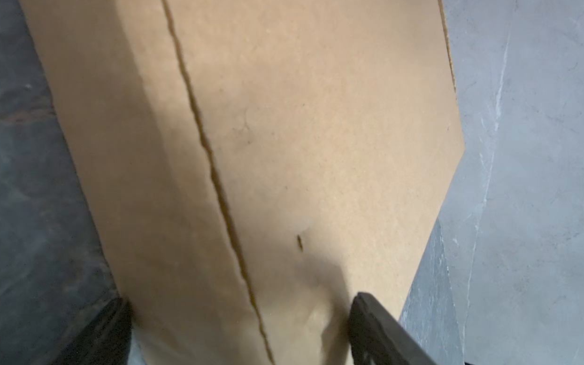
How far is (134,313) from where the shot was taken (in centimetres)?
8.4

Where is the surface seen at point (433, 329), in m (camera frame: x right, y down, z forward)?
(0.149, 0.146, 0.402)

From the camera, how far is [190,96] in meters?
0.051

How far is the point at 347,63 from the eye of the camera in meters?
0.101

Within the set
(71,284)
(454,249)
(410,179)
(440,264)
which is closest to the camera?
(71,284)

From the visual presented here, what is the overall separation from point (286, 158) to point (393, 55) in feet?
0.304

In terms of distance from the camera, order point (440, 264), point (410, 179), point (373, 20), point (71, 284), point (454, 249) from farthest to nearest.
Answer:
point (454, 249), point (440, 264), point (410, 179), point (373, 20), point (71, 284)

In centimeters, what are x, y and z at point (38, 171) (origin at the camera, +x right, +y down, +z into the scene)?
(-6.5, -0.2, 7.2)

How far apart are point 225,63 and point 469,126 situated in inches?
17.76

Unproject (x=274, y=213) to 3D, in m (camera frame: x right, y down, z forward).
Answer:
(-0.004, 0.006, 0.067)

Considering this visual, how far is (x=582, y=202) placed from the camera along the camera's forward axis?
426 millimetres

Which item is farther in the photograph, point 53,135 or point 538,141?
point 538,141

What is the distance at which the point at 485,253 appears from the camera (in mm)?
503

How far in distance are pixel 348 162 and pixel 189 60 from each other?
0.059m

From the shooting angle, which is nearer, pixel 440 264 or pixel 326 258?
pixel 326 258

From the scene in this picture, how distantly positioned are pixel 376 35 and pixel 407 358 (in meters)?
0.100

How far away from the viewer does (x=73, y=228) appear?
0.079 m

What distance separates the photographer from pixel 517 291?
1.657 feet

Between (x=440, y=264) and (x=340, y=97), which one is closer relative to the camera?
(x=340, y=97)

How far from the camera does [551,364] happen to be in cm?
52.7

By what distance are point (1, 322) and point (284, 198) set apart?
0.232ft

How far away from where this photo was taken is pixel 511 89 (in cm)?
40.3

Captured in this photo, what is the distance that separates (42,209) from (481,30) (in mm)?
455
